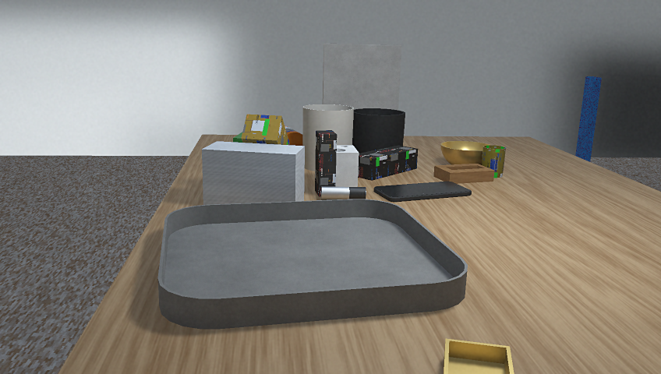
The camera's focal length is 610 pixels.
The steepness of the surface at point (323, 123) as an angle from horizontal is 90°.
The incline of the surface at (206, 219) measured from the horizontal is 90°.
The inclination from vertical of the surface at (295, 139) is 0°.
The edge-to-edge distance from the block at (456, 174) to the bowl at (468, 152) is 1.5 cm.
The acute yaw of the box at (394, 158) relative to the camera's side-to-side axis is 48°.
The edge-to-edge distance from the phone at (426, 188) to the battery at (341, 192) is 3.0 cm.
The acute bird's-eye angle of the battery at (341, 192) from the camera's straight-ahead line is 88°.
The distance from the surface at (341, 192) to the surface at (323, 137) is 9.0 cm.
